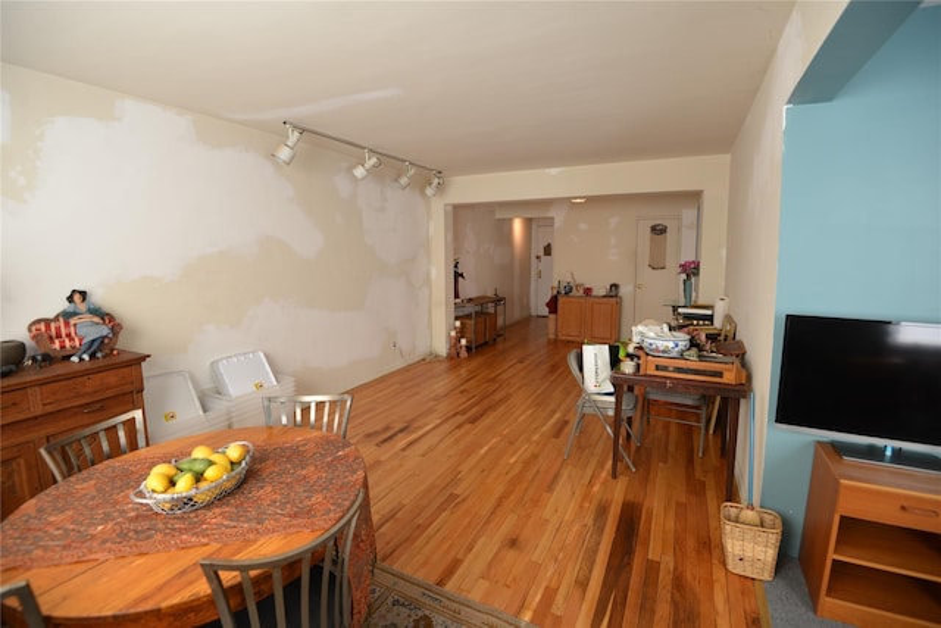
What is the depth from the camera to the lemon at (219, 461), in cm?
157.9
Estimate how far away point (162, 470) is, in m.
1.481
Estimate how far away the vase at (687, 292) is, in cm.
503.9
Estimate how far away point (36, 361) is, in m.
2.518
